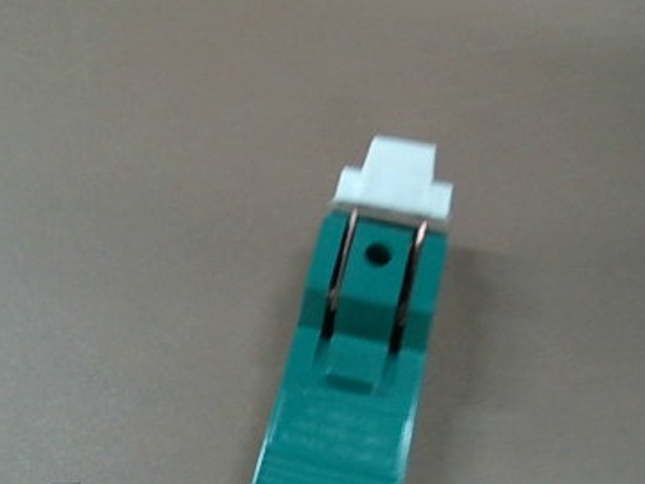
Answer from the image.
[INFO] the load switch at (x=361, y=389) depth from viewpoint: 21.0 cm
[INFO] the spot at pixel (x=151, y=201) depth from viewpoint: 28.6 cm
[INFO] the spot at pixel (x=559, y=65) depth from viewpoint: 32.8 cm
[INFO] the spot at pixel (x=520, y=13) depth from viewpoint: 34.6 cm
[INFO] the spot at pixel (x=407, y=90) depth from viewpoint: 31.9 cm
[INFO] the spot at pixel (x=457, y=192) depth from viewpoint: 28.9 cm
